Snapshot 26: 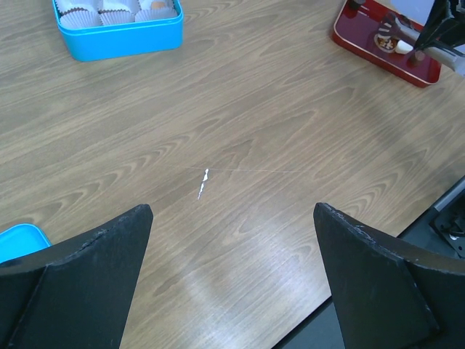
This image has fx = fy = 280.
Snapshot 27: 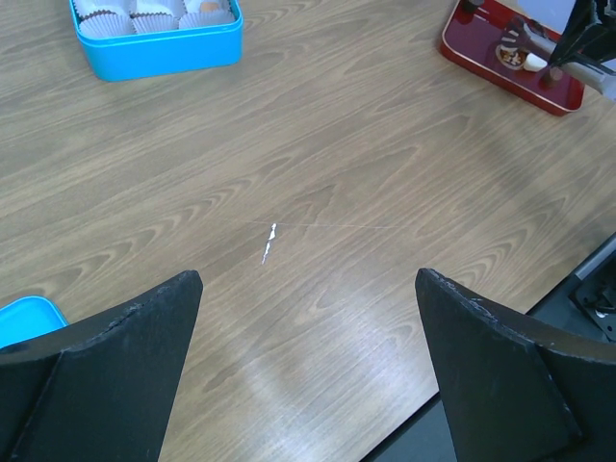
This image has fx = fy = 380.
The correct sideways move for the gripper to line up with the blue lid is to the left.
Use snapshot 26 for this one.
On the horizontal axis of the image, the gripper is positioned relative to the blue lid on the right.
